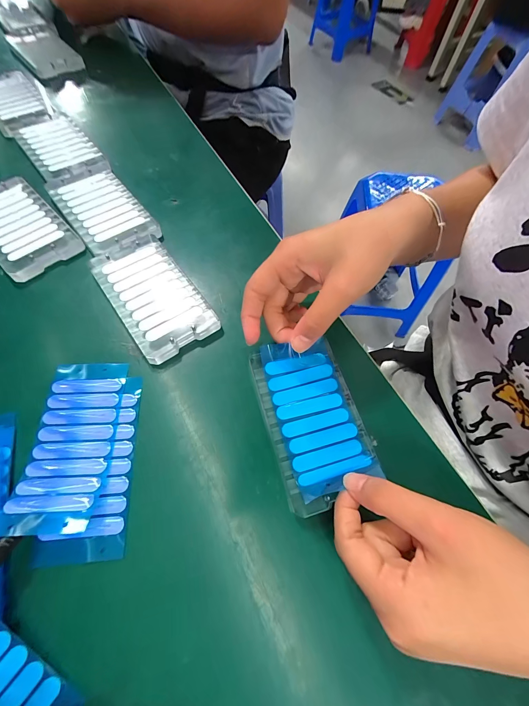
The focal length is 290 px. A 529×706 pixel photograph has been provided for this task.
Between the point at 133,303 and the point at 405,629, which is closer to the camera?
the point at 405,629

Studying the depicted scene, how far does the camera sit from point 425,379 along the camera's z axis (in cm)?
33.0

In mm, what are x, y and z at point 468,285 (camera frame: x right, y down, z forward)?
(149, -49, 216)

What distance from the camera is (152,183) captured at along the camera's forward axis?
0.34 metres

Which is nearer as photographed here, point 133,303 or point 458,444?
point 133,303

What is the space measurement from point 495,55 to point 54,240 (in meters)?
2.16

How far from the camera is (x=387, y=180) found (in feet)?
2.70

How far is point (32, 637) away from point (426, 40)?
2.67 metres

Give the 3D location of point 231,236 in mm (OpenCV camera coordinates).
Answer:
(-35, -123, 312)

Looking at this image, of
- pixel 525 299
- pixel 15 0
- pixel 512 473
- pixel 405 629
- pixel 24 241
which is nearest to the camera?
pixel 405 629

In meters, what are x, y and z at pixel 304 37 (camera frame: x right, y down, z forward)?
(0.246, -1.956, 1.830)

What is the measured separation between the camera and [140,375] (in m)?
0.24

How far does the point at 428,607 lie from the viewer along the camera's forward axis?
12.9cm

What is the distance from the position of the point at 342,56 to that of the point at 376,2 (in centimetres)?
28.8

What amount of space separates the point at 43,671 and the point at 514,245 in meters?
0.36

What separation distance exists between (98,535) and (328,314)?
0.675 ft

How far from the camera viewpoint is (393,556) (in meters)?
0.16

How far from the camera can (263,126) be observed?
1.979ft

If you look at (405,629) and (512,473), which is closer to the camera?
(405,629)

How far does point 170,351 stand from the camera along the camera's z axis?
0.25 m

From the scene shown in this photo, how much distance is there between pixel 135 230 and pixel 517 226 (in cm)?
30.4

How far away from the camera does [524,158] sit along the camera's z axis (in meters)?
0.18

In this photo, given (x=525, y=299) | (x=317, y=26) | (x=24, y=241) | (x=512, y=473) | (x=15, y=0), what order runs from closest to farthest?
(x=525, y=299), (x=512, y=473), (x=24, y=241), (x=15, y=0), (x=317, y=26)
